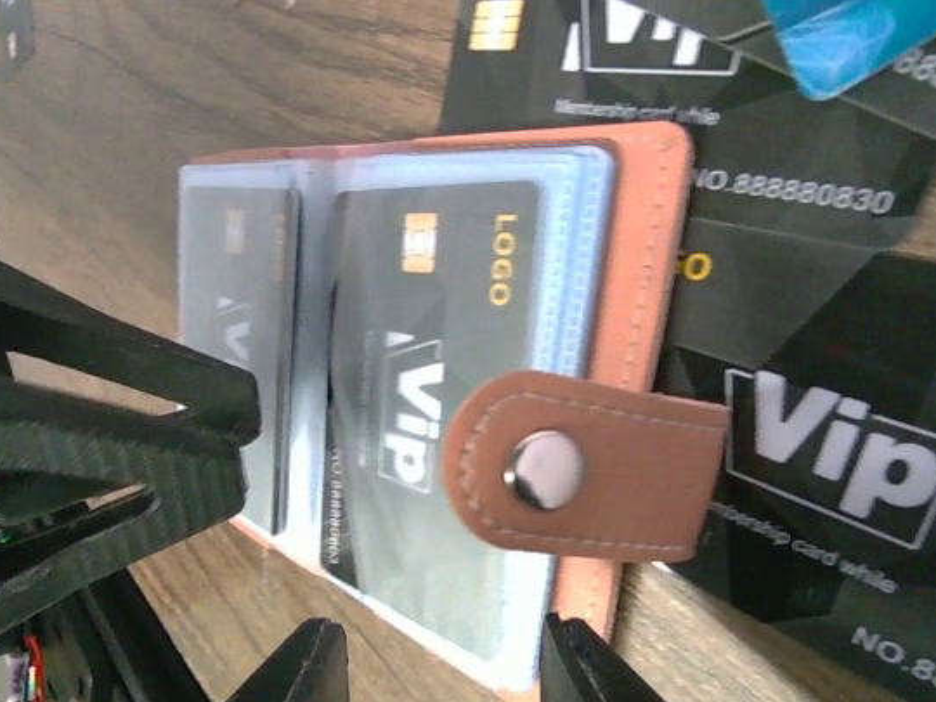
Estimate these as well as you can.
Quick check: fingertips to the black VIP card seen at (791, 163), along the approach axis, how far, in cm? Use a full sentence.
The gripper's remaining advance to be level with the black VIP card seen at (791, 163) is 2.5 centimetres.

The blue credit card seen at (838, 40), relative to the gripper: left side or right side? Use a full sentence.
Measured against the claw, the blue credit card seen at (838, 40) lies right.

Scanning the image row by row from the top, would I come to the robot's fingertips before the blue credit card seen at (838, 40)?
No.

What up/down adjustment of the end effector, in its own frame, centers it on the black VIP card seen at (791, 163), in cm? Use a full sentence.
The tool-frame vertical offset from the gripper line to the black VIP card seen at (791, 163) comes out to 6.4 centimetres up.

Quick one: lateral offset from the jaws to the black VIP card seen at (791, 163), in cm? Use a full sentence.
I need to move sideways to line up with the black VIP card seen at (791, 163), and the move is 4.7 centimetres to the right.

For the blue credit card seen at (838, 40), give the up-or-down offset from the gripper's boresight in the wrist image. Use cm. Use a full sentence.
To bring the jaws onto the blue credit card seen at (838, 40) vertically in the wrist view, the gripper should travel 7.8 centimetres up.

